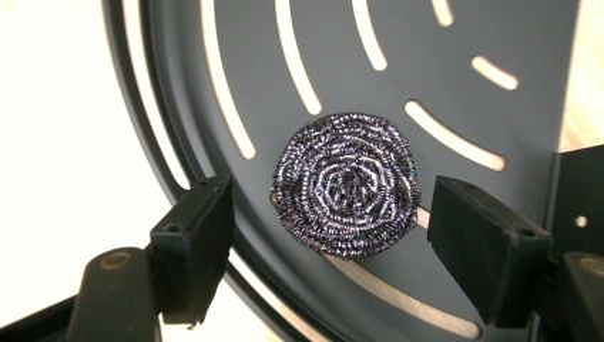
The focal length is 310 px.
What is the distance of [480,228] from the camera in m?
0.075

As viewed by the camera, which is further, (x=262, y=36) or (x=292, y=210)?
(x=262, y=36)

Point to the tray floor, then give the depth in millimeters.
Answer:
[342,64], 160 millimeters

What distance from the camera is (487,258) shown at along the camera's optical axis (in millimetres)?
72

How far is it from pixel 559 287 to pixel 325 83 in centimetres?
12.7

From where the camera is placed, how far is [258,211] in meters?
0.157

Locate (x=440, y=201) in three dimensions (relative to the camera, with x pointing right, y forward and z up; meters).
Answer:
(0.043, 0.096, -0.010)

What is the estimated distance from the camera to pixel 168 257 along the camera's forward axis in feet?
0.216

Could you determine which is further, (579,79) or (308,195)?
(579,79)

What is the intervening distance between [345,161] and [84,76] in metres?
0.152

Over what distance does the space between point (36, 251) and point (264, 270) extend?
122 mm

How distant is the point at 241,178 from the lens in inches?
6.24

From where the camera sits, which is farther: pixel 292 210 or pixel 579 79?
pixel 579 79

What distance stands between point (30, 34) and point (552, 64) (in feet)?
0.911

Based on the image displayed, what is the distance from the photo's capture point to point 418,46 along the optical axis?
6.25 inches

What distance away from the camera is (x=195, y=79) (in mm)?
163

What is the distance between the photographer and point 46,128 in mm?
167

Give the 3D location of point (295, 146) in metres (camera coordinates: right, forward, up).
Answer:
(-0.002, 0.123, 0.010)
